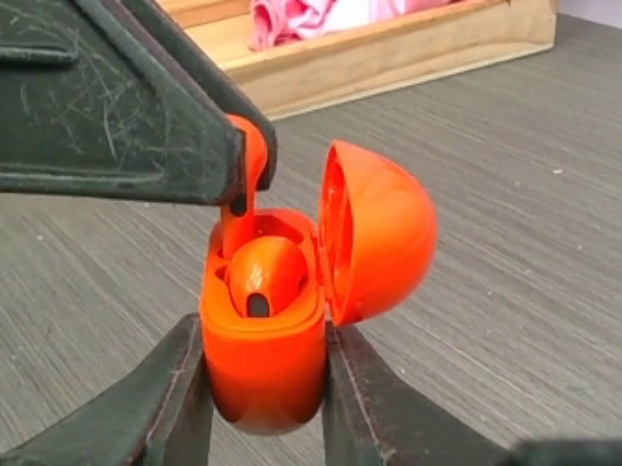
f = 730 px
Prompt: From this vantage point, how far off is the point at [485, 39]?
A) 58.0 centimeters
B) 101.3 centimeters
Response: A)

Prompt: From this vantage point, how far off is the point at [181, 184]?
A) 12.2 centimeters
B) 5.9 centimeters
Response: A)

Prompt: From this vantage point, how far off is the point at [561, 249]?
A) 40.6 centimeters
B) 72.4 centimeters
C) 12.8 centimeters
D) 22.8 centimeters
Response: A)

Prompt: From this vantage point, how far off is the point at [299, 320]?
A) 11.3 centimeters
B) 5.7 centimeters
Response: A)

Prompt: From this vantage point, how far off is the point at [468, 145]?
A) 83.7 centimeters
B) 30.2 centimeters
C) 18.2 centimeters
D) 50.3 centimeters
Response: D)

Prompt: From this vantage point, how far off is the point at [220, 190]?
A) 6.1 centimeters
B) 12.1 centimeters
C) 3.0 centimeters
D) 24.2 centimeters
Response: B)

